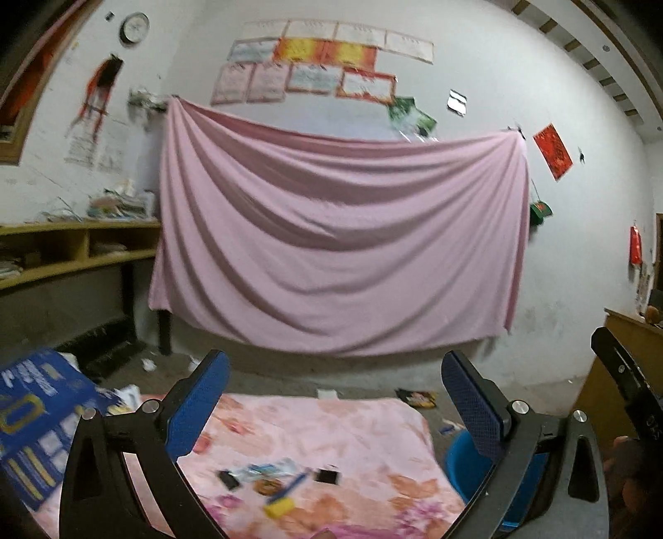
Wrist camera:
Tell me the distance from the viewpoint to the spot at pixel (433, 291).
approximately 41.8 in
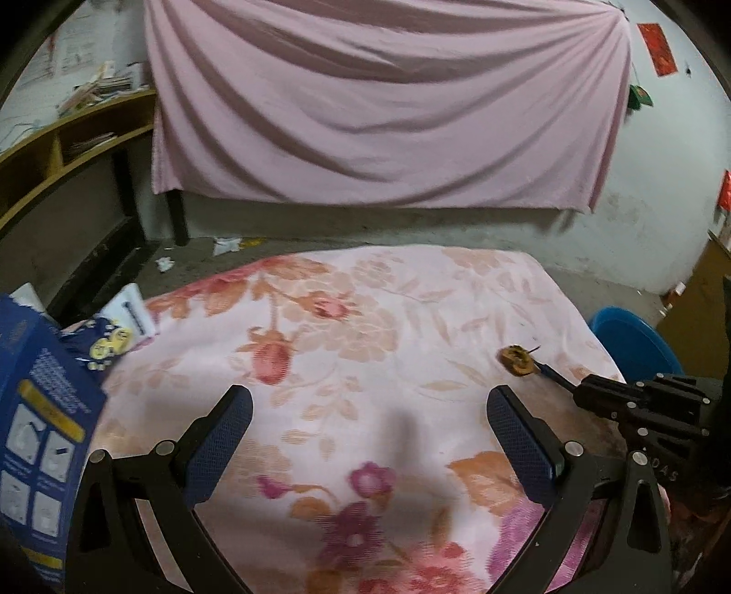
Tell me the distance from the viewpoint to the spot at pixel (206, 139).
approximately 26.6 in
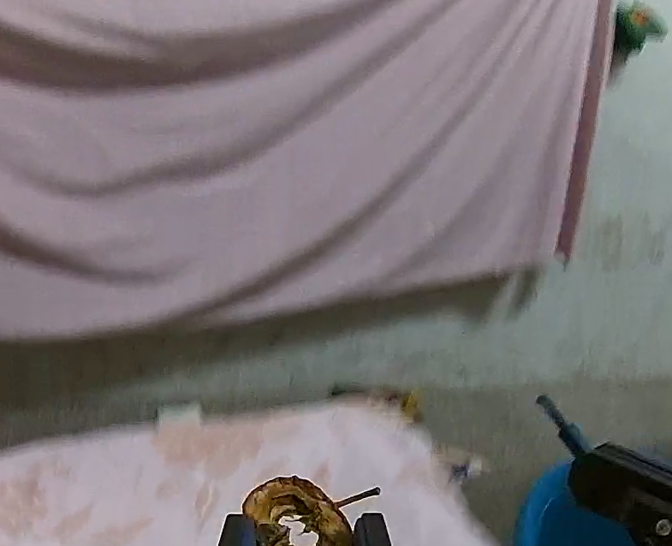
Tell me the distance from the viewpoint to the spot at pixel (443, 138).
approximately 41.1 in
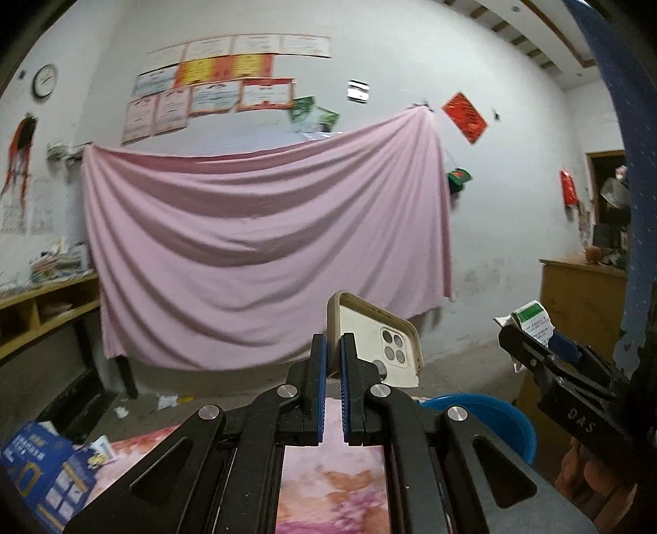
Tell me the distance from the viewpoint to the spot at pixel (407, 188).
approximately 45.4 in
